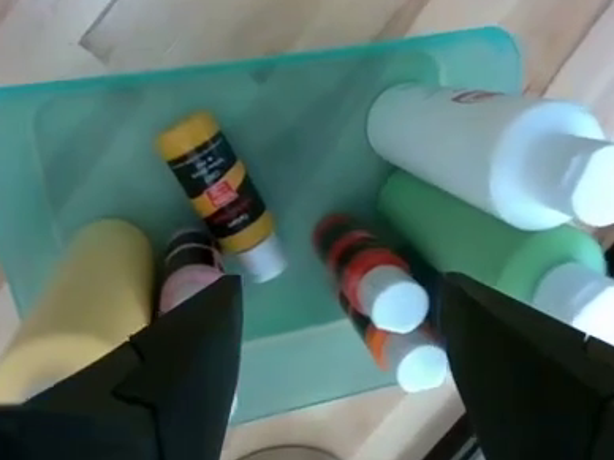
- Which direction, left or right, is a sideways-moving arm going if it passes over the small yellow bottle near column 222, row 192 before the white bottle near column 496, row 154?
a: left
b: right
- b: right
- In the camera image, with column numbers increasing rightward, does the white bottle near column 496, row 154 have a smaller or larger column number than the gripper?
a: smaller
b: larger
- b: larger
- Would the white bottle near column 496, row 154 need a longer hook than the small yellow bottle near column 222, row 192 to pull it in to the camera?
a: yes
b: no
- b: no
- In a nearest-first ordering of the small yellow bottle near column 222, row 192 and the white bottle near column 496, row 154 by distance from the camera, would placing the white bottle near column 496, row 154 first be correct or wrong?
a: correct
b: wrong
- a: correct
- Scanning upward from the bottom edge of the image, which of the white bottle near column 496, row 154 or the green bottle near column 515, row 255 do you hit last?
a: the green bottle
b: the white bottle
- b: the white bottle
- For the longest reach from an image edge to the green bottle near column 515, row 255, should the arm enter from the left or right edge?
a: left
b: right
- a: left
